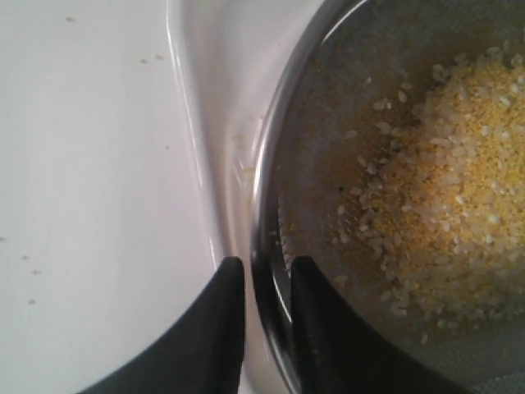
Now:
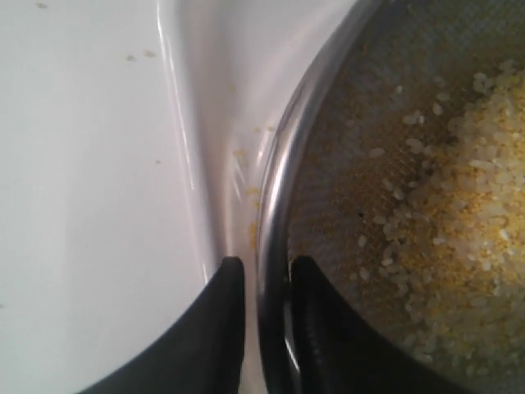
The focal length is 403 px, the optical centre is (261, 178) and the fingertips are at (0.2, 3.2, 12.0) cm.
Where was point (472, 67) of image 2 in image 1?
[431, 60]
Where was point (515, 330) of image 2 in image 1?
[477, 285]
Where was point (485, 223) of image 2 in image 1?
[444, 191]
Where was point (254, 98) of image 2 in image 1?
[248, 91]
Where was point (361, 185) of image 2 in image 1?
[339, 162]
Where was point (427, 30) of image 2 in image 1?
[393, 30]
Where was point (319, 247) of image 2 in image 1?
[305, 216]
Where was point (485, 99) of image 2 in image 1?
[442, 87]
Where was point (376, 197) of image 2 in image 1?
[353, 172]
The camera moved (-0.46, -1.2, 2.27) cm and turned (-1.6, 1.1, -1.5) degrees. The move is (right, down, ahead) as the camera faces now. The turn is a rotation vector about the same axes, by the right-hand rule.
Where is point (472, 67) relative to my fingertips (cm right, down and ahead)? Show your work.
Match in image 1: (431, 60)
Lens distortion: small
Corrected for the turn = (431, 60) rotated by (1.6, -1.1, 1.5) degrees = (427, 53)
Shift in x = 427 - 472 = -45 px
Pixels from centre = 427 - 261 = 166 px
Depth = (focal length * move right - pixels from centre * move ahead) / shift = (403 * (-0.46) - 166 * 2.27) / (-45) = (-185.38 - 376.82) / (-45) = -562.2 / (-45) = 12.5 cm
Right of the camera ~ 6.4 cm
Down from the camera ~ -3.4 cm
From the fingertips = (right, down, depth) - fingertips = (6.4, -3.4, 12.5) - (0.2, 3.2, 12.0) = (6.2, -6.6, 0.5) cm
Is that point where the fingertips would close? no
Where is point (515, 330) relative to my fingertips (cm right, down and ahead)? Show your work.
Match in image 1: (477, 285)
Lens distortion: small
Corrected for the turn = (477, 285) rotated by (1.6, -1.1, 1.5) degrees = (463, 277)
Shift in y = 277 - 330 = -53 px
Pixels from centre = 277 - 178 = 99 px
Depth = (focal length * move down - pixels from centre * move ahead) / shift = (403 * (-1.2) - 99 * 2.27) / (-53) = (-483.6 - 224.73) / (-53) = -708.33 / (-53) = 13.4 cm
Right of the camera ~ 8.3 cm
Down from the camera ~ 5.0 cm
From the fingertips = (right, down, depth) - fingertips = (8.3, 5.0, 13.4) - (0.2, 3.2, 12.0) = (8.1, 1.8, 1.4) cm
Is that point where the fingertips would close? no
